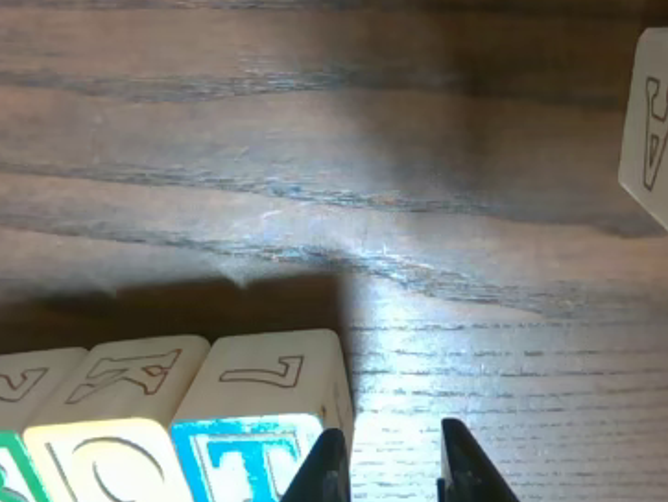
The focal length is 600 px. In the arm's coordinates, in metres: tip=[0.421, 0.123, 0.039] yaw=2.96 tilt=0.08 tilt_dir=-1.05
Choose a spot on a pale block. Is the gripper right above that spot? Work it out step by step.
Pale block: at (96, 434)
Going straight down, the gripper lands at: (387, 331)
Offset right in the image ≈ -0.055 m
Offset up in the image ≈ -0.009 m
Image right, in the arm's axes = (cos(yaw), sin(yaw)) = (cos(2.96), sin(2.96)) = (-0.984, 0.181)
Image up, in the arm's axes = (-sin(yaw), cos(yaw)) = (-0.181, -0.984)
Move = offset right × image right + offset up × image up = -0.055 × (-0.984, 0.181) + (-0.009) × (-0.181, -0.984) = (0.056, -0.001) m
Goal = tip + move = (0.421, 0.123) + (0.056, -0.001) = (0.477, 0.122) m
Distance to move = √(0.056² + (-0.001)²) = 0.056 m
Lined up (within 0.02 m)? 0.056 ≥ 0.02, so no
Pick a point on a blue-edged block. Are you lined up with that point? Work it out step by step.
Blue-edged block: at (240, 453)
Going straight down, the gripper lands at: (387, 331)
Offset right in the image ≈ -0.027 m
Offset up in the image ≈ -0.012 m
Image right, in the arm's axes = (cos(yaw), sin(yaw)) = (cos(2.96), sin(2.96)) = (-0.984, 0.181)
Image up, in the arm's axes = (-sin(yaw), cos(yaw)) = (-0.181, -0.984)
Move = offset right × image right + offset up × image up = -0.027 × (-0.984, 0.181) + (-0.012) × (-0.181, -0.984) = (0.029, 0.007) m
Goal = tip + move = (0.421, 0.123) + (0.029, 0.007) = (0.450, 0.130) m
Distance to move = √(0.029² + 0.007²) = 0.030 m
Lined up (within 0.02 m)? 0.030 ≥ 0.02, so no
